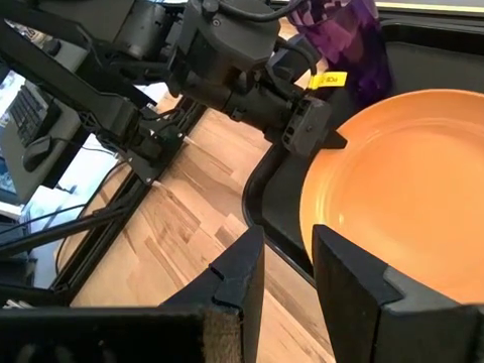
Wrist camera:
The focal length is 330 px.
the plate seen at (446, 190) left or right of hand ... right
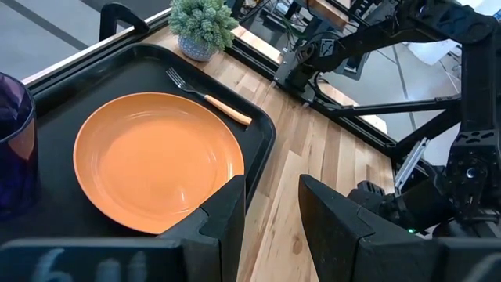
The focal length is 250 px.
the plate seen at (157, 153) left or right of hand ... left
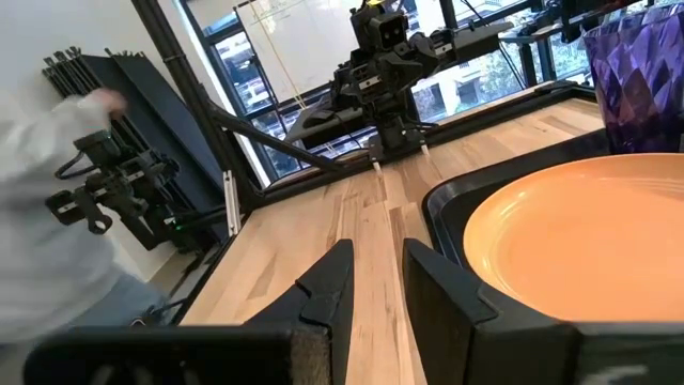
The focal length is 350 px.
the plate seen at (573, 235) left or right of hand ... right
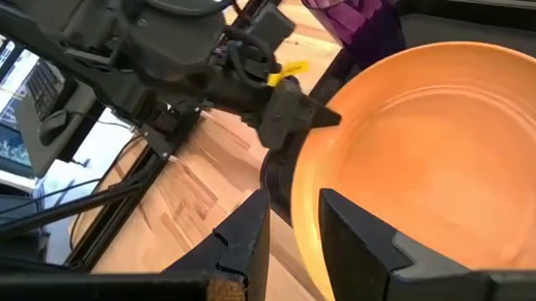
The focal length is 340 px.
the purple cup left or right of hand ... right
